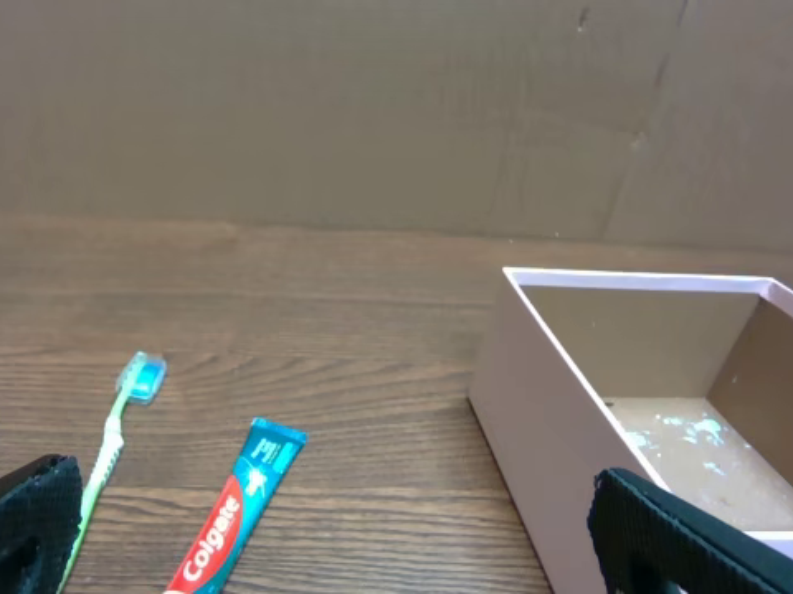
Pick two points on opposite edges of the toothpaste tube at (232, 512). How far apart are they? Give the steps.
True size ~ 2.3 cm
Edges: (214, 503), (255, 524)
Apparent size = sqrt((255 - 214)**2 + (524 - 503)**2) = 46 px
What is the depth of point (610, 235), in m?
0.642
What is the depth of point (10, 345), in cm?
38.8
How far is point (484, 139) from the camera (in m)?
0.574
